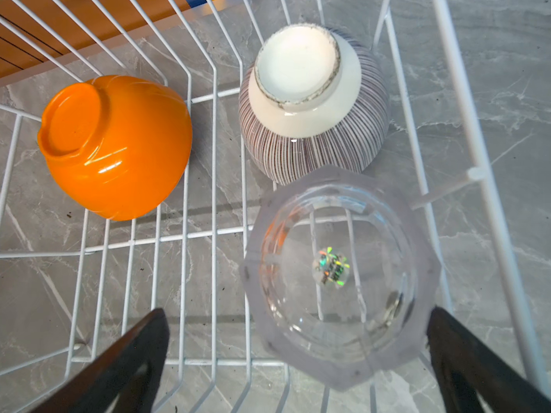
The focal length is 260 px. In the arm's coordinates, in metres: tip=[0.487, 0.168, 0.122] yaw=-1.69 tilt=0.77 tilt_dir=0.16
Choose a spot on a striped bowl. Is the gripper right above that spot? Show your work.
Striped bowl: at (312, 135)
Going straight down, the gripper lands at: (294, 321)
Offset right in the image ≈ 0.000 m
Offset up in the image ≈ 0.083 m
Image right, in the arm's axes = (cos(yaw), sin(yaw)) = (cos(-1.69), sin(-1.69)) = (-0.119, -0.993)
Image up, in the arm's axes = (-sin(yaw), cos(yaw)) = (0.993, -0.119)
Move = offset right × image right + offset up × image up = 0.000 × (-0.119, -0.993) + 0.083 × (0.993, -0.119) = (0.082, -0.010) m
Target = tip + move = (0.487, 0.168) + (0.082, -0.010) = (0.569, 0.158) m
Length of the move = √(0.082² + (-0.010)²) = 0.083 m
Lined up (within 0.02 m)? 0.083 ≥ 0.02, so no
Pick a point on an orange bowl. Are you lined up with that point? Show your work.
Orange bowl: at (116, 148)
Going straight down, the gripper lands at: (294, 321)
Offset right in the image ≈ -0.135 m
Offset up in the image ≈ 0.087 m
Image right, in the arm's axes = (cos(yaw), sin(yaw)) = (cos(-1.69), sin(-1.69)) = (-0.119, -0.993)
Image up, in the arm's axes = (-sin(yaw), cos(yaw)) = (0.993, -0.119)
Move = offset right × image right + offset up × image up = -0.135 × (-0.119, -0.993) + 0.087 × (0.993, -0.119) = (0.102, 0.124) m
Target = tip + move = (0.487, 0.168) + (0.102, 0.124) = (0.589, 0.292) m
Length of the move = √(0.102² + 0.124²) = 0.161 m
Lined up (within 0.02 m)? 0.161 ≥ 0.02, so no
